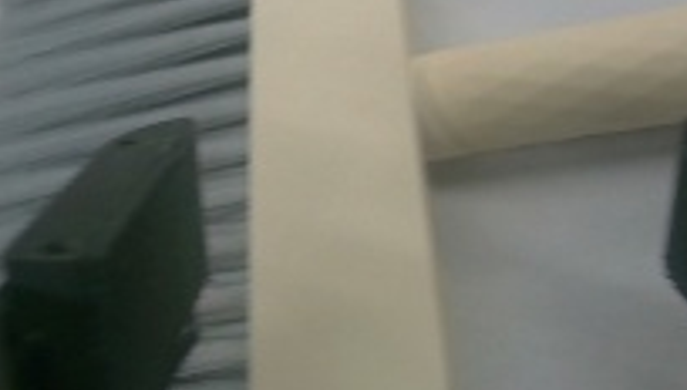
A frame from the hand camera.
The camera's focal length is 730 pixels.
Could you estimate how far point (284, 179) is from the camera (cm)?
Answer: 13.6 cm.
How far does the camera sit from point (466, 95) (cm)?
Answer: 13.5 cm.
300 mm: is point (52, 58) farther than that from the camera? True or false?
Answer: False.
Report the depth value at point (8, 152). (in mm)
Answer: 174 mm.
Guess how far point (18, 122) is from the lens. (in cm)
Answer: 17.7 cm.
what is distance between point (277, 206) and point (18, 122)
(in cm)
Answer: 8.0 cm.
